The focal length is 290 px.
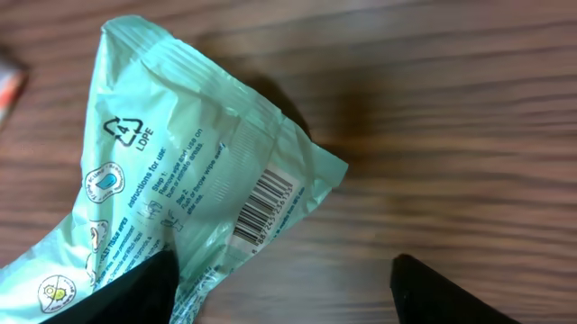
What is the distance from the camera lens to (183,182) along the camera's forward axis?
85mm

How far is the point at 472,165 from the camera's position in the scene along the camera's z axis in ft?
0.35

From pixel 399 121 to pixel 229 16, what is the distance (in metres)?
0.07

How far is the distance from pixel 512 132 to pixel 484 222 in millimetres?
36

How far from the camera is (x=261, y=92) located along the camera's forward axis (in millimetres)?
109

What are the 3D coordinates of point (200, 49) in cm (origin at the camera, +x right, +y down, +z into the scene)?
(-3.1, -4.1, 10.7)

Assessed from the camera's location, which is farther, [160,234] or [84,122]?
[84,122]

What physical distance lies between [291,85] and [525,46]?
78 millimetres

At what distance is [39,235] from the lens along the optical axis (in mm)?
139

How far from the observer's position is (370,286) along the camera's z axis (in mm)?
127

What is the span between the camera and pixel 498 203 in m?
0.11

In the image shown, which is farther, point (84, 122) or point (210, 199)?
point (84, 122)

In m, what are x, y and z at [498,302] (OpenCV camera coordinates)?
(0.090, 0.060, 0.122)

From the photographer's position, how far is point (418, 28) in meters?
0.10

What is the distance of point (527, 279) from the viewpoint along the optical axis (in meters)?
0.12

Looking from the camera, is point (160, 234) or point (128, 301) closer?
point (128, 301)

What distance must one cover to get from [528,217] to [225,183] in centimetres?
11.4

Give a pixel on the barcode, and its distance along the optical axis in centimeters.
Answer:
(264,209), 9.2 centimeters
